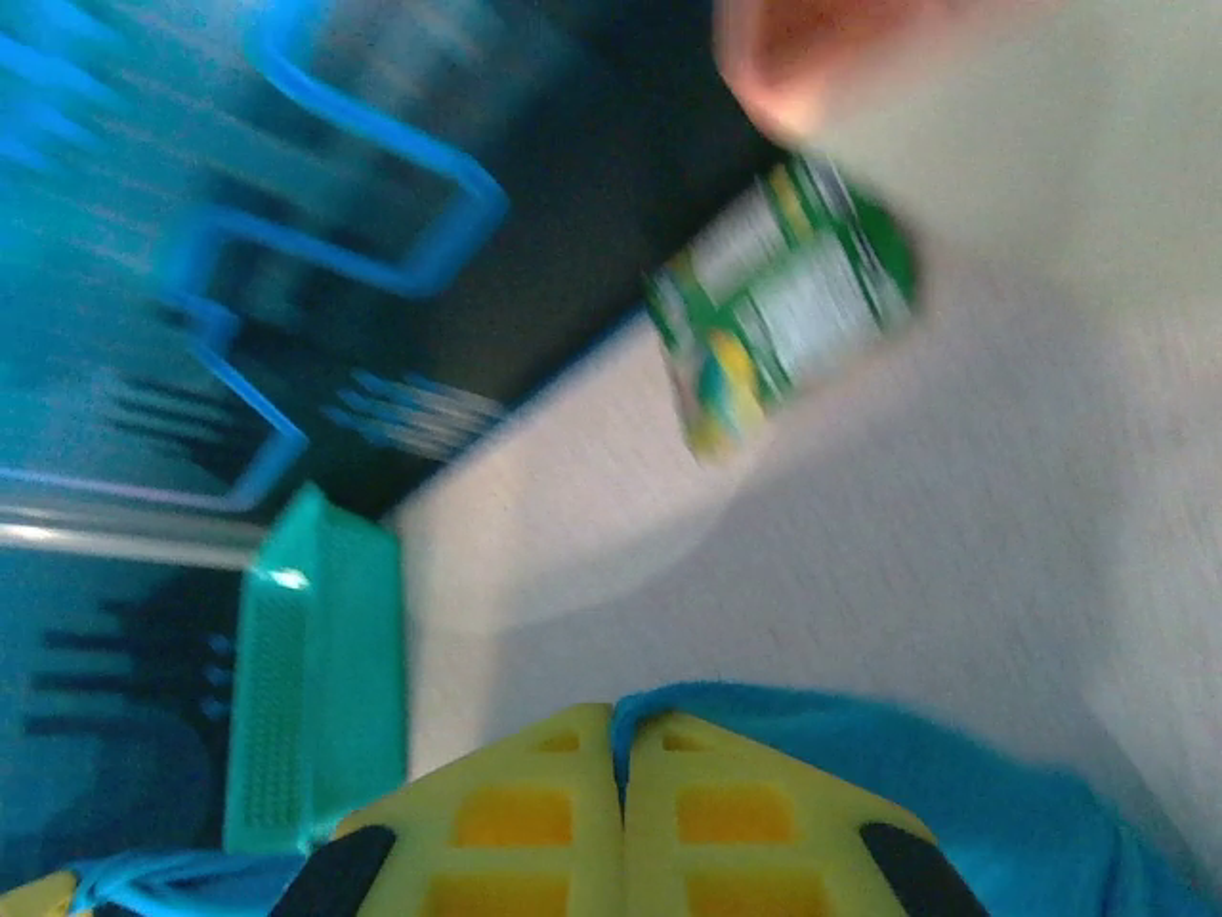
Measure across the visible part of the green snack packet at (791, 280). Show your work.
Real size ≈ 15.6 cm
Edge pixels: (671, 366), (886, 214)
Size in the image = √((886 - 671)² + (366 - 214)²) = 263 px
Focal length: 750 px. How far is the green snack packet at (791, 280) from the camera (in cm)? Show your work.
Distance = focal length · real size / size in the image = 750 · 15.6 / 263 = 44.5 cm
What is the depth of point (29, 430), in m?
0.668
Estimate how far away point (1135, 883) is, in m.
0.246
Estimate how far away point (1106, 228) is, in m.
0.229
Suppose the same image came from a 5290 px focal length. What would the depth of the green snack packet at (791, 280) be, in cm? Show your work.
Distance = focal length · real size / size in the image = 5290 · 15.6 / 263 = 313.8 cm
